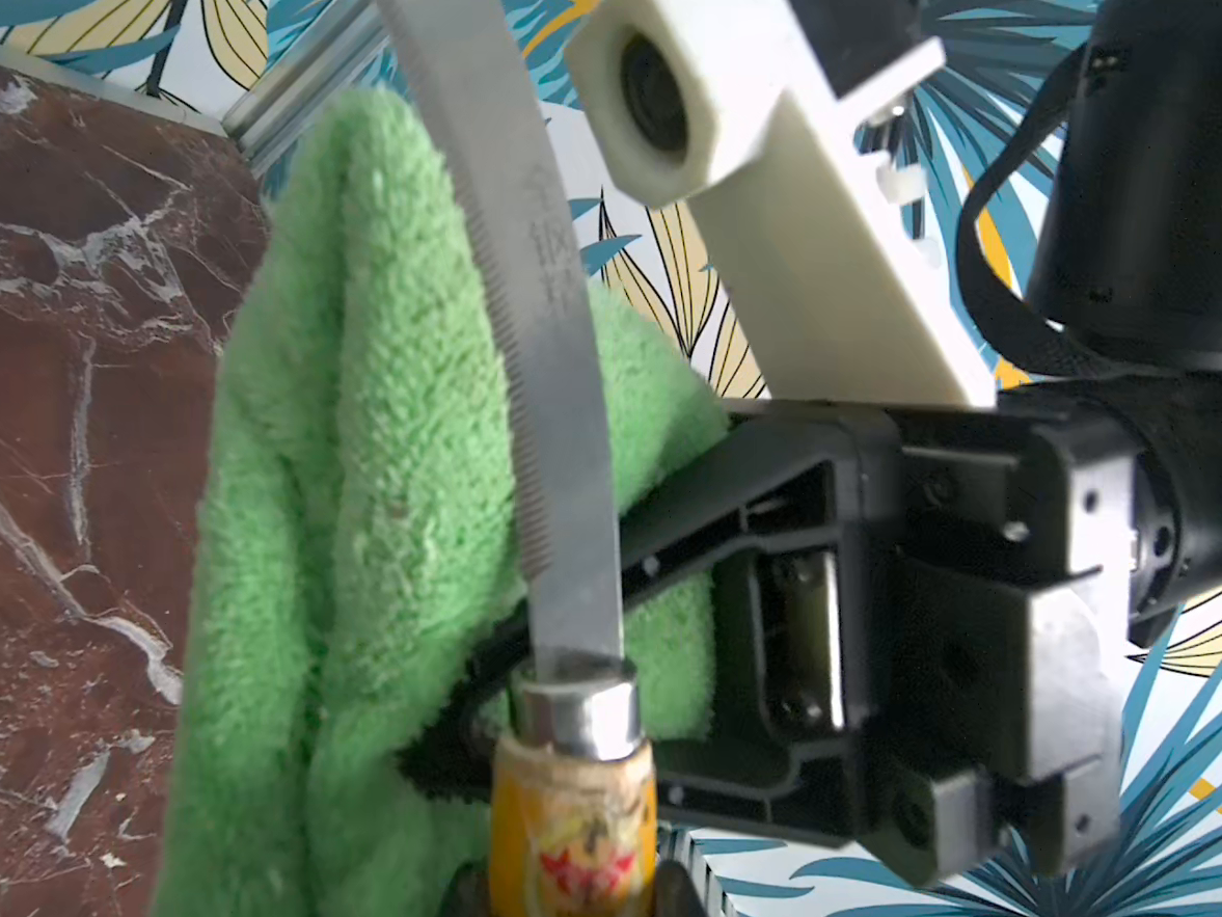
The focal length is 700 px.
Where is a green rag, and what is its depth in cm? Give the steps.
Pixel: (409, 473)
Edges: (194, 594), (486, 632)
Apparent size = sqrt((486 - 194)^2 + (632 - 594)^2) = 294 px
Actual size ≈ 3.7 cm
Distance from the camera = focal length * actual size / apparent size = 700 * 3.7 / 294 = 8.8 cm
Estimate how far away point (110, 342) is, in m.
0.37
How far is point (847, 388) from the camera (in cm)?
13.1
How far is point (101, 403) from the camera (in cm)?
34.8
